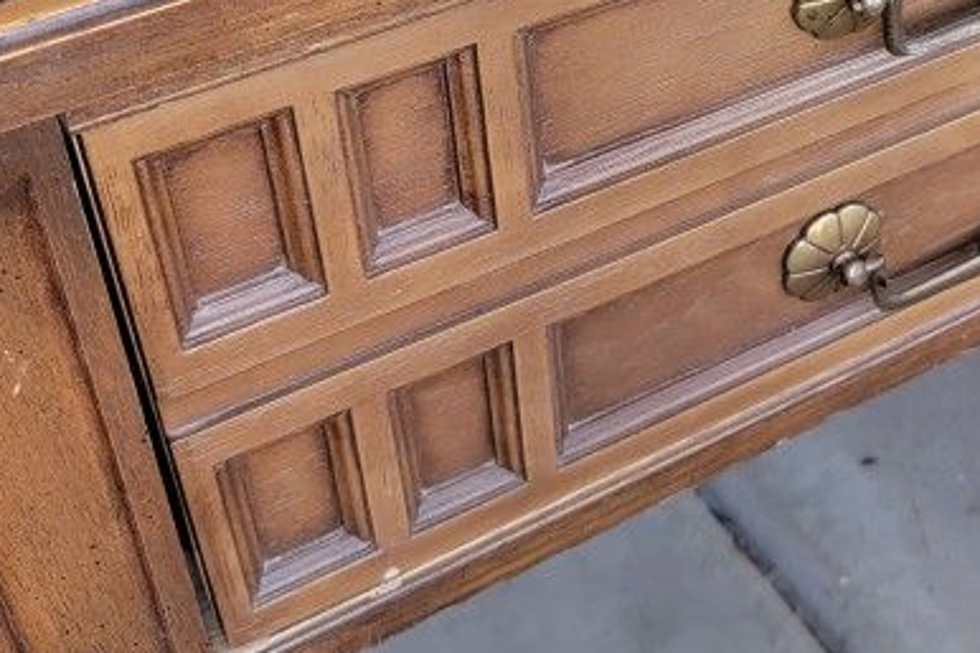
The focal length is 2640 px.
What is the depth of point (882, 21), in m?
0.816
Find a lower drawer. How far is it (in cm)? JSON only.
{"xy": [762, 344], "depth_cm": 89.6}
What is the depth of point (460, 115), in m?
0.748
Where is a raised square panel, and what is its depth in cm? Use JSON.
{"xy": [232, 227], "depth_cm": 73.1}
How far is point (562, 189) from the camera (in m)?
0.782
